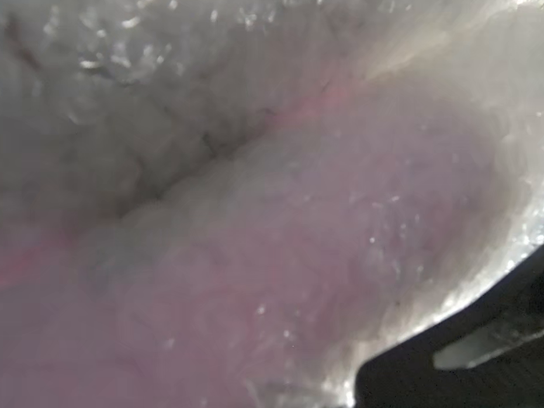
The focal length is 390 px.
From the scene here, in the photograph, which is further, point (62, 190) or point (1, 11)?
point (62, 190)

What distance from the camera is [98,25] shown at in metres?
0.072

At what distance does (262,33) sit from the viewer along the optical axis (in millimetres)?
93

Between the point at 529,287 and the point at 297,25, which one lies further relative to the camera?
the point at 297,25

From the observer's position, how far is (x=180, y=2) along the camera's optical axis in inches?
3.07

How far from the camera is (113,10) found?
72mm

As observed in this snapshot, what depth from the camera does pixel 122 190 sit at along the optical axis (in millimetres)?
96

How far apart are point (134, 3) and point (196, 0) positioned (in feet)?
0.040

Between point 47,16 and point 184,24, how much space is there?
0.023 meters

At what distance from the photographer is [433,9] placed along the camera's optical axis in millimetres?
129

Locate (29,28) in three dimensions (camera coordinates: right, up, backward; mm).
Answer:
(-37, 25, -66)

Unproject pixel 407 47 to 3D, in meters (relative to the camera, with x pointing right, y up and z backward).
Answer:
(0.048, 0.051, -0.132)

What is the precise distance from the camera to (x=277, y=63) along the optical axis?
0.333 feet

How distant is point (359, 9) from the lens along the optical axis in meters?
0.107

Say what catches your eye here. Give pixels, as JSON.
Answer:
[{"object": "purple bottle", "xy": [245, 308]}]

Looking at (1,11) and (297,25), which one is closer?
(1,11)

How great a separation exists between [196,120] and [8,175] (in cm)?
3.8
